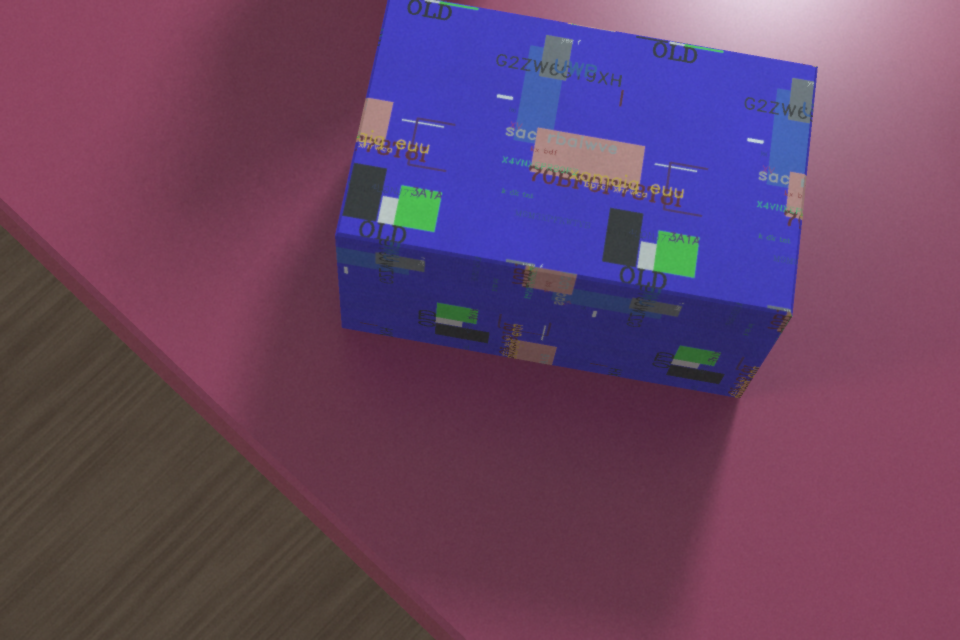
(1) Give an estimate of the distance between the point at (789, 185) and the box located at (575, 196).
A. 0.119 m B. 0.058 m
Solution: B.
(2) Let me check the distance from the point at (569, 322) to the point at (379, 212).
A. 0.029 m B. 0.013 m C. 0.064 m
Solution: C.
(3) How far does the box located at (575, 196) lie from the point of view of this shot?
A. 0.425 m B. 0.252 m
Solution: A.
